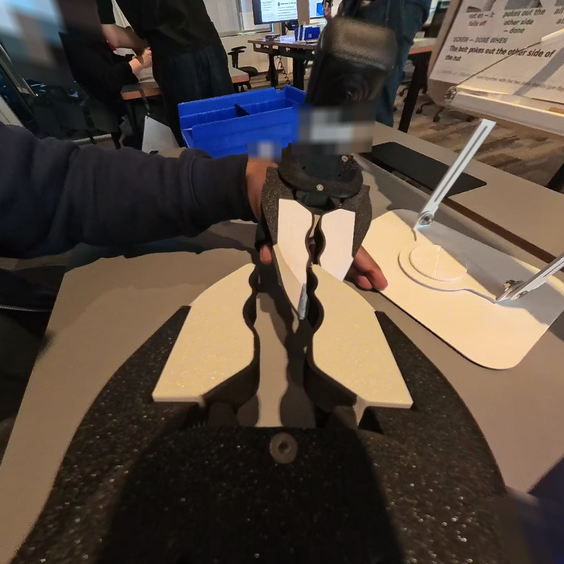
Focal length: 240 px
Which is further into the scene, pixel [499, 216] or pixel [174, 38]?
pixel [174, 38]

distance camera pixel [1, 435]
21.1 cm

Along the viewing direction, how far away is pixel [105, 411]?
5.9 cm

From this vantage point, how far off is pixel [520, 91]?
19.8 cm

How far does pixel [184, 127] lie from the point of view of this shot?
58.4 cm

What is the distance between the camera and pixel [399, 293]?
27.2 cm

